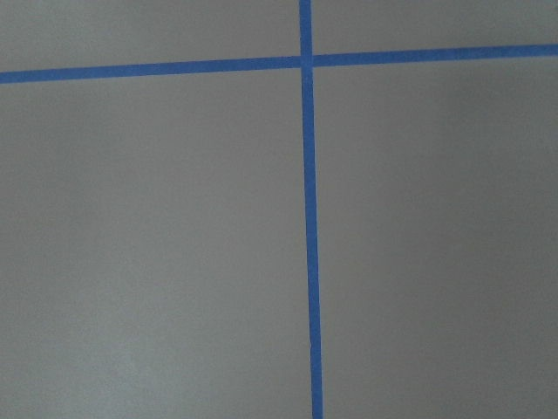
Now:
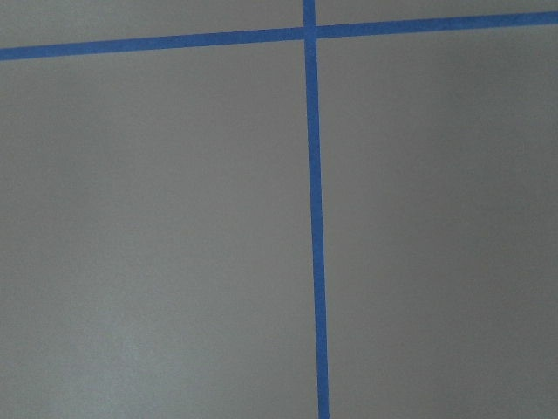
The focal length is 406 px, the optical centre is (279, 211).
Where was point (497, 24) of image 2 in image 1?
[488, 56]
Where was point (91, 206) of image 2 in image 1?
[91, 225]
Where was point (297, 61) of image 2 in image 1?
[294, 88]
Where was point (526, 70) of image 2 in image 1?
[516, 100]
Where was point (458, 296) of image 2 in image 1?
[449, 319]
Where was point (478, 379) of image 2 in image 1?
[469, 401]
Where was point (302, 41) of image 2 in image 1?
[299, 69]
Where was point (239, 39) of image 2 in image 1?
[238, 66]
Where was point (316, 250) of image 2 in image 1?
[310, 272]
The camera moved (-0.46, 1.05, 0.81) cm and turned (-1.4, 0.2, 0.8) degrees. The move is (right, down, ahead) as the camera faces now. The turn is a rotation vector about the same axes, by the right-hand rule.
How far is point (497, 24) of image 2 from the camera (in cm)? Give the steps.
In image 1: (488, 56)
Lens distortion: small
With the camera's turn undone = (488, 56) rotated by (1.4, -0.2, -0.8) degrees = (486, 42)
Shift in y = 42 − 24 = 18 px
Pixels from centre = 42 − 211 = -169 px
Depth = (focal length × move down − pixels from centre × move ahead) ÷ shift = (406 × 1.05 − (-169) × 0.81) ÷ 18 = (426.3 − (-136.89)) ÷ 18 = 563.19 ÷ 18 = 31.3 cm
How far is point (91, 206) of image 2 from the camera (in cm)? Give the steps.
In image 1: (91, 225)
Lens distortion: small
With the camera's turn undone = (91, 225) rotated by (1.4, -0.2, -0.8) degrees = (90, 218)
Shift in y = 218 − 206 = 12 px
Pixels from centre = 218 − 211 = 7 px
Depth = (focal length × move down − pixels from centre × move ahead) ÷ shift = (406 × 1.05 − 7 × 0.81) ÷ 12 = (426.3 − 5.67) ÷ 12 = 420.63 ÷ 12 = 35.1 cm
